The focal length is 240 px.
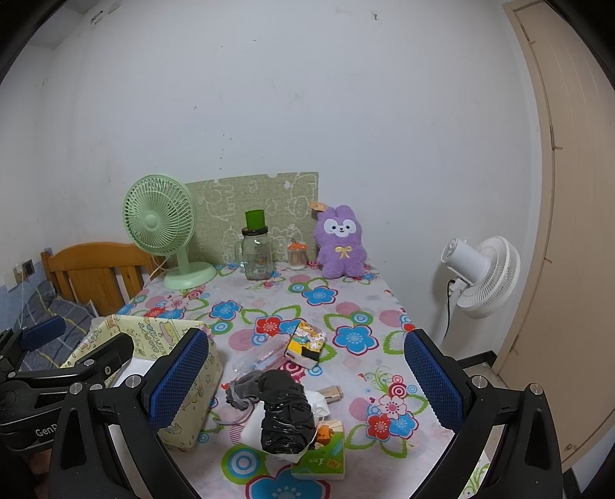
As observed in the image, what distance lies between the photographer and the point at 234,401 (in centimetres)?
25.6

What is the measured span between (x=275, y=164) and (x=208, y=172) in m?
0.215

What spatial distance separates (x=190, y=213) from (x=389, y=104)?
674 millimetres

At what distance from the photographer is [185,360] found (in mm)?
84

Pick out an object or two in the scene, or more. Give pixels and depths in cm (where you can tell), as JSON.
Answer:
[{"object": "clear packet", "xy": [258, 357]}, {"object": "yellow tissue pack", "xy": [306, 344], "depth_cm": 35.1}, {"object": "grey drawstring pouch", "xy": [246, 388], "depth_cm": 25.7}, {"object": "green tissue pack", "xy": [325, 449], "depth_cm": 18.9}, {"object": "white floor fan", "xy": [481, 276], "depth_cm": 59.5}, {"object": "black plastic bag roll", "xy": [286, 418], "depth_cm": 18.5}]

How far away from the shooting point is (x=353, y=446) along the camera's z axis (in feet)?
0.685

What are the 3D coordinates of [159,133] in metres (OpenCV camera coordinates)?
(-0.494, -0.439, 0.600)

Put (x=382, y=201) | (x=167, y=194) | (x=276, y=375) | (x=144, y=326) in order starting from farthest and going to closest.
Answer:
1. (x=382, y=201)
2. (x=167, y=194)
3. (x=144, y=326)
4. (x=276, y=375)

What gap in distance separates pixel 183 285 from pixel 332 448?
1.884 feet

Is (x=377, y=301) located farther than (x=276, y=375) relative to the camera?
Yes

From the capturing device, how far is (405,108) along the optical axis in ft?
1.964

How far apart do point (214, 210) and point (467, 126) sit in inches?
37.54

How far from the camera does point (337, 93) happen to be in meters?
0.586

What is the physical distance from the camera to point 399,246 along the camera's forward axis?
769mm

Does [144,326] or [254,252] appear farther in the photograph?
[254,252]

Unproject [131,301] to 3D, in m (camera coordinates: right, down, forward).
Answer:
(-0.490, 0.110, 0.530)

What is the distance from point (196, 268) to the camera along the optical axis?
688mm

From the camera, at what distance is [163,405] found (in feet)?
0.202
